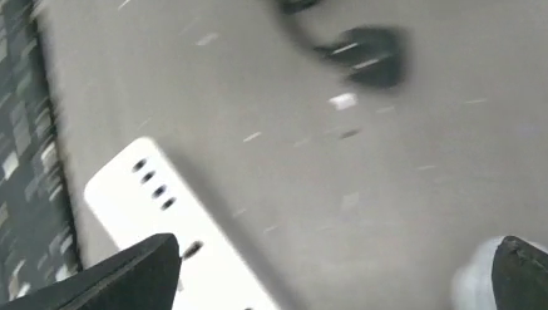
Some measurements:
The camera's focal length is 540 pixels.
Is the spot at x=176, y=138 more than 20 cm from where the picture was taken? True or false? true
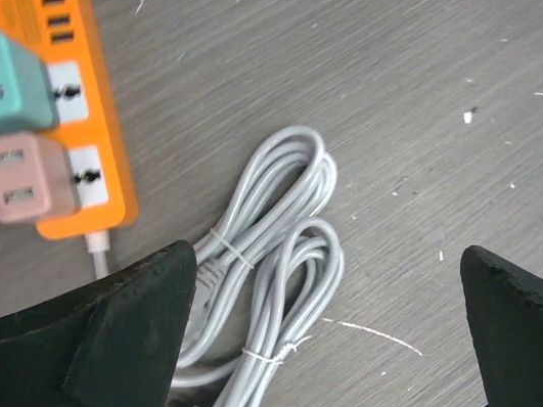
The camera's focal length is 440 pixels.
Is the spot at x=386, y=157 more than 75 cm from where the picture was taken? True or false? false
